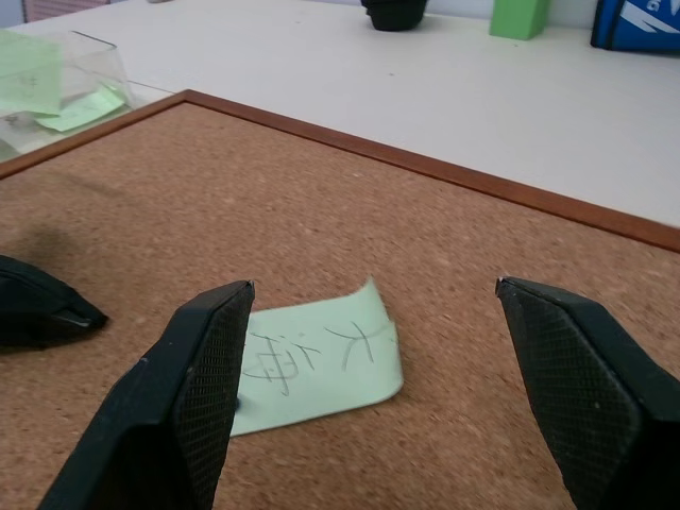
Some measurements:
<question>Assess if the note at pixel 320,364 is at a larger distance from the camera than point 206,85. Return a boolean.</question>
<answer>False</answer>
<question>Determine whether point 278,405 is located at a distance greater than 7.6 centimeters from the camera. Return a boolean.</question>
<answer>True</answer>
<question>Tell me the depth offset from point 346,230 to point 241,169.</question>
<answer>5.0 centimeters.</answer>
<question>How far are point 346,230 and the note at pixel 320,364 from each other?</question>
<answer>7.9 centimeters.</answer>
<question>What is the true 3D distance from point 241,169 to point 278,405?</question>
<answer>16.2 centimeters.</answer>
<question>How far off is point 65,142 from whoever took this picture?</question>
<answer>29.0 centimeters.</answer>
<question>Does point 600,232 appear deeper in the image than point 125,377? Return a boolean.</question>
<answer>True</answer>
